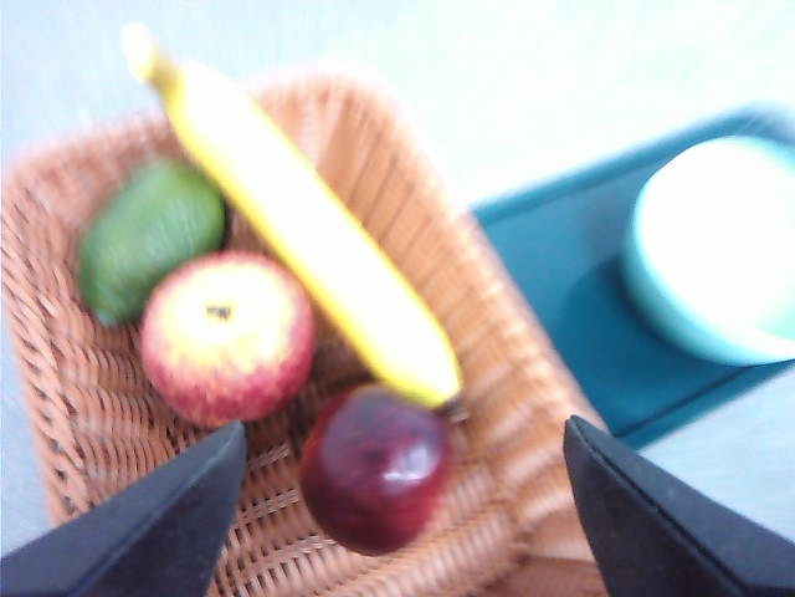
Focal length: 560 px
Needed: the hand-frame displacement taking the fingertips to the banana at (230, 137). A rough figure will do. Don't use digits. eight centimetres to the left, then five centimetres up, then sixteen centimetres forward
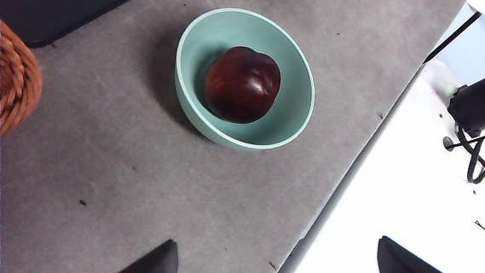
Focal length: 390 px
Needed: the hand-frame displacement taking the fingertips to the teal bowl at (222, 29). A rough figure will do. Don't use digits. five centimetres to the left, then six centimetres up, then twenty-five centimetres forward
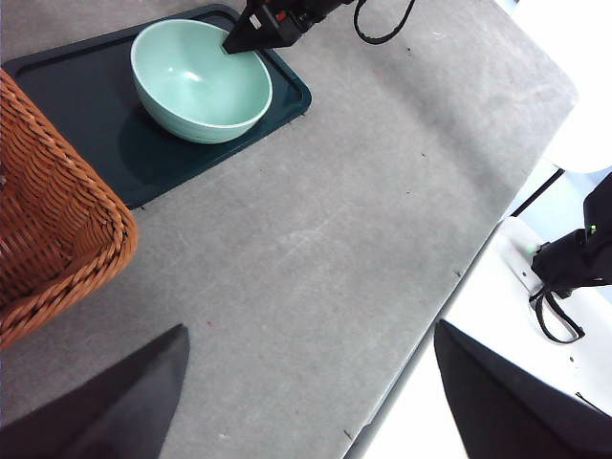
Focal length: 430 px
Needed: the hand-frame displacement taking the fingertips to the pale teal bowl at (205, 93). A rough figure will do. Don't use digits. eleven centimetres to the left, then five centimetres up, then thirty-five centimetres forward
